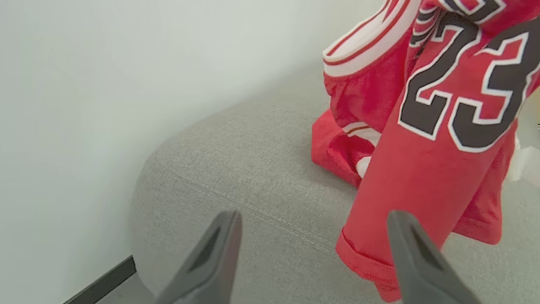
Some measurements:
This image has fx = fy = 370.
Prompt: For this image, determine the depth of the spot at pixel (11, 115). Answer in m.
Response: About 0.45 m

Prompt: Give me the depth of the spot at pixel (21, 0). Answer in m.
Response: About 0.41 m

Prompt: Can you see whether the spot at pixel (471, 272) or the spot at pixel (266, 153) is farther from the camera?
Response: The spot at pixel (266, 153)

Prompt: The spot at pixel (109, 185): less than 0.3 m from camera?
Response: No

